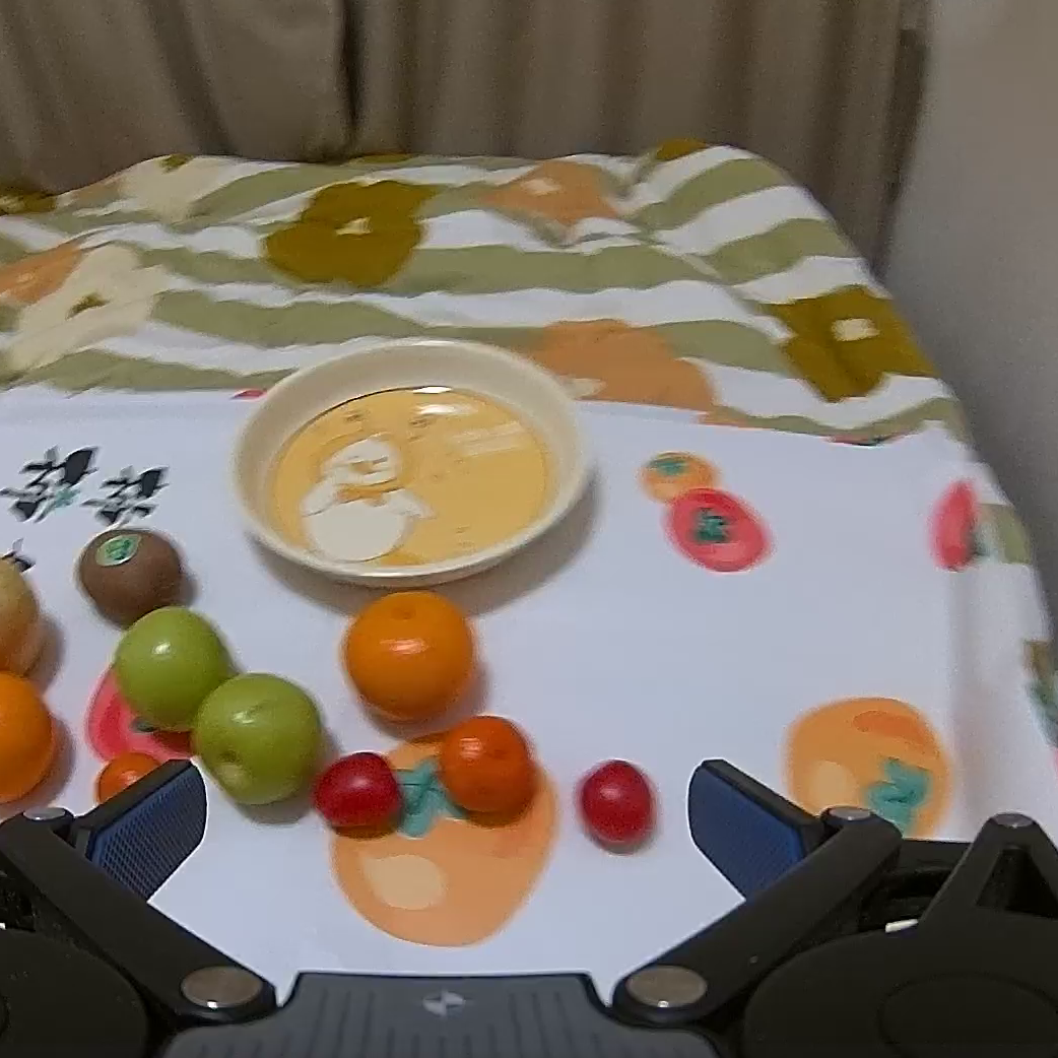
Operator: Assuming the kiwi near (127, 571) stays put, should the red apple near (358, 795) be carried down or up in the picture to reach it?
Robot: up
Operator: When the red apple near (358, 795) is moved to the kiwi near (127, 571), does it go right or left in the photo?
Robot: left
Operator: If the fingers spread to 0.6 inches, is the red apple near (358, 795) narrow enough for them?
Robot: nope
